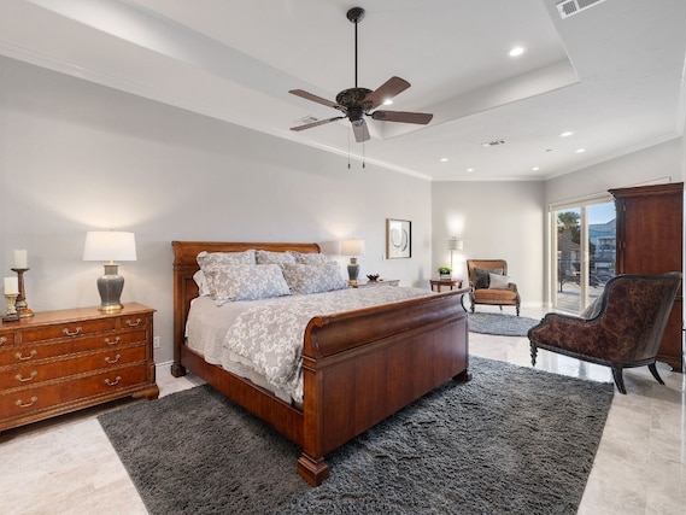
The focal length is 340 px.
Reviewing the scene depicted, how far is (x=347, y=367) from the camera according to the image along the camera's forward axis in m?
1.97

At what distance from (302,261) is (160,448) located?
231cm

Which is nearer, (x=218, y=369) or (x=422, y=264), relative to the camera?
(x=218, y=369)

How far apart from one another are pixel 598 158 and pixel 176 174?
6.51 m

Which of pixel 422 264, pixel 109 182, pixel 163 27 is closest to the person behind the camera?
pixel 163 27

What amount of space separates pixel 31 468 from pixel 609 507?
10.1 feet

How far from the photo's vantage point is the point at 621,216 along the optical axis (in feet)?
12.4

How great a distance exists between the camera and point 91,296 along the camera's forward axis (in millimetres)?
2830

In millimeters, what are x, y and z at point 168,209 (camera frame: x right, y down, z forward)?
(-1773, -487, 3301)

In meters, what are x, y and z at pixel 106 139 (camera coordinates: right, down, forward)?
(-2.12, -1.06, 2.89)

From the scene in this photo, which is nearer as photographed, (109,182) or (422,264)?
(109,182)

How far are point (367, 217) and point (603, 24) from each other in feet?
12.2

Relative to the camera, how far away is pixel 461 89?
3649mm

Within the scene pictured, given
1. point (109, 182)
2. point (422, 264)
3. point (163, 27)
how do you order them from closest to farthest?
point (163, 27)
point (109, 182)
point (422, 264)

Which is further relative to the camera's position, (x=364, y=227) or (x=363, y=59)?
(x=364, y=227)

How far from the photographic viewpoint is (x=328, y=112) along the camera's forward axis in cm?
383

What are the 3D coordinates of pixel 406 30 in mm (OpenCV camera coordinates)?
(490, -1761, 2632)

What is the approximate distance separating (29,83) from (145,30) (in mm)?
1067

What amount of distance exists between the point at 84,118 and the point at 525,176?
24.4ft

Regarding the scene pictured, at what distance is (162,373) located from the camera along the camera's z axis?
3206mm

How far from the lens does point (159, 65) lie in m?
2.66

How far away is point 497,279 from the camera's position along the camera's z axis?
642 cm

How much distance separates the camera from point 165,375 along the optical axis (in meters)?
3.19
